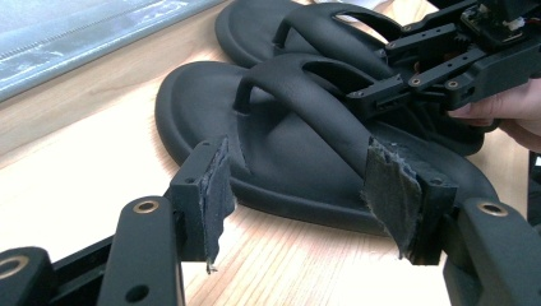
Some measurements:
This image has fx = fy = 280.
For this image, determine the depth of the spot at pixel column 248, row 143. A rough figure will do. 19 cm
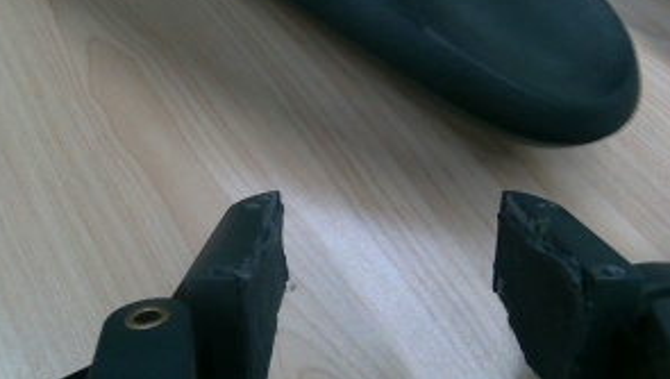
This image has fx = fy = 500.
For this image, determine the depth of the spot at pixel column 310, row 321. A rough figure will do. 17 cm
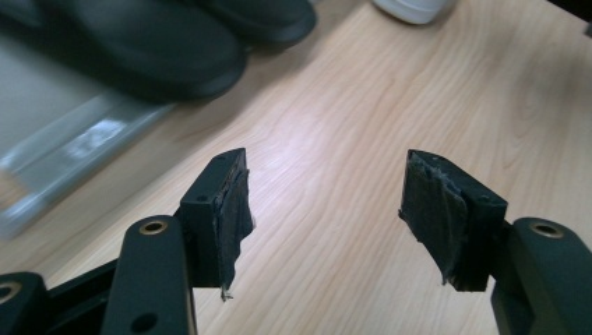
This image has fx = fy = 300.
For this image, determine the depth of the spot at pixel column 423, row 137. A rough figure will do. 27 cm
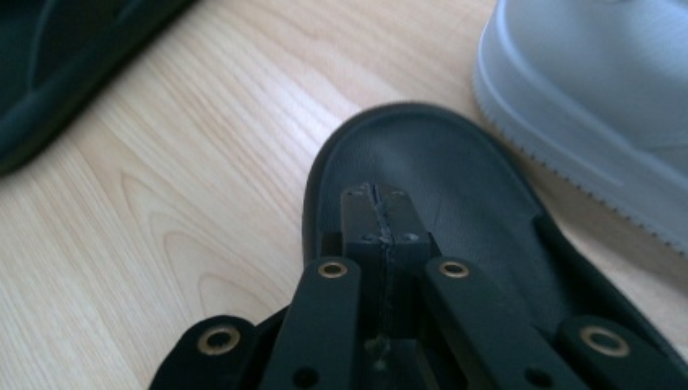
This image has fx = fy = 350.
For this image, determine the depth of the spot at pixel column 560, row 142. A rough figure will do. 13 cm
